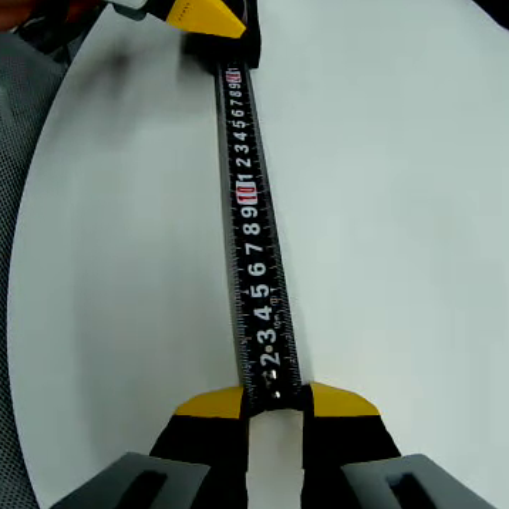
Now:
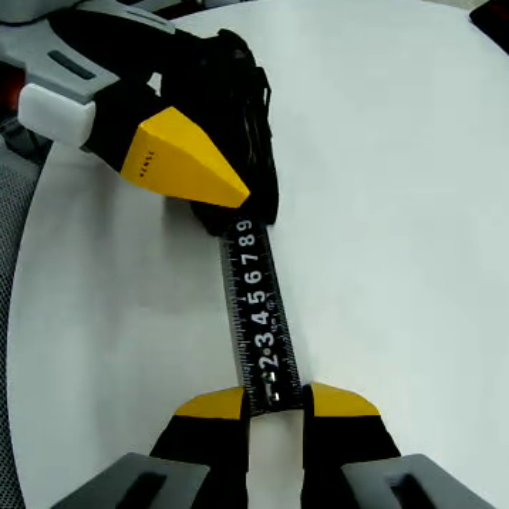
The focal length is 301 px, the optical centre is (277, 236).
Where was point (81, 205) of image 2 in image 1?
[107, 80]
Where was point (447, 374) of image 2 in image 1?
[397, 159]
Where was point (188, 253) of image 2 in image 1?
[194, 89]
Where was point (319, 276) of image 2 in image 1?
[291, 95]
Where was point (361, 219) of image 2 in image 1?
[324, 68]
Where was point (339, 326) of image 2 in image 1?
[306, 120]
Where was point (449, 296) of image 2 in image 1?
[394, 112]
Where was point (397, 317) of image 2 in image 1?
[351, 118]
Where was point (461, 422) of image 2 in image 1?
[418, 199]
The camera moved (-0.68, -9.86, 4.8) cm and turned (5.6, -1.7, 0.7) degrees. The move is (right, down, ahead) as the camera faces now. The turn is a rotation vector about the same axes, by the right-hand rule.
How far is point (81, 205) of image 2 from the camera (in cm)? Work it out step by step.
Same point in image 1: (107, 80)
Lens distortion: too large to triangulate
Depth ≈ 19.1 cm
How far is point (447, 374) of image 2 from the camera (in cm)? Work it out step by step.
Same point in image 1: (397, 159)
Lens distortion: too large to triangulate
Depth ≈ 11.9 cm
